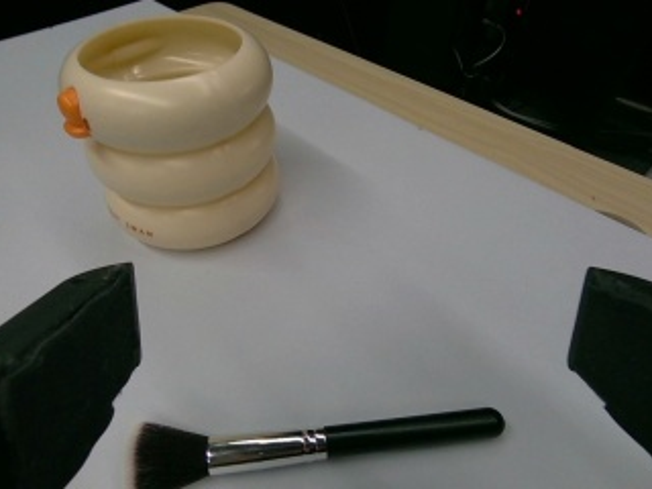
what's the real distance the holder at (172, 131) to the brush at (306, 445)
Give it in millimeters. 142
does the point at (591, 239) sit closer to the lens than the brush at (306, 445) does no
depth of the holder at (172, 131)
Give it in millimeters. 190
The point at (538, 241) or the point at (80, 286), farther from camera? point at (538, 241)
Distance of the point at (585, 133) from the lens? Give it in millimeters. 1328
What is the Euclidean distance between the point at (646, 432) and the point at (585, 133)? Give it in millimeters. 1487
